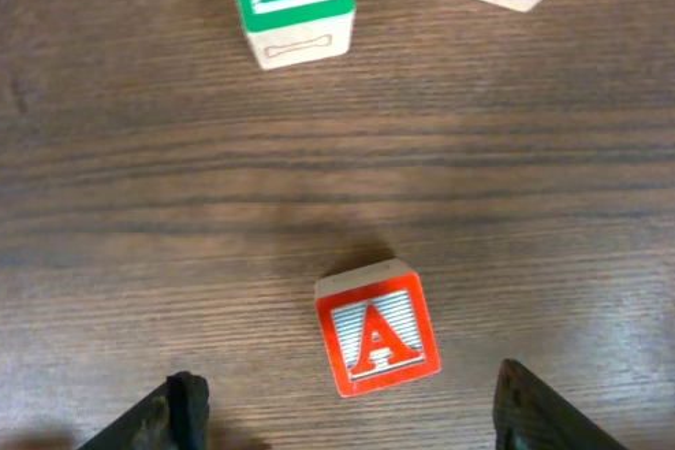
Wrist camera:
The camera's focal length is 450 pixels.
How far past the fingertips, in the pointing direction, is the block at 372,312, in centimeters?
I'd say 3.2 cm.

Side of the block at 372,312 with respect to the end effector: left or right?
Going by the photo, right.

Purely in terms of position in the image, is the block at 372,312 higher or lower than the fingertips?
In the image, the block at 372,312 appears higher than the fingertips.

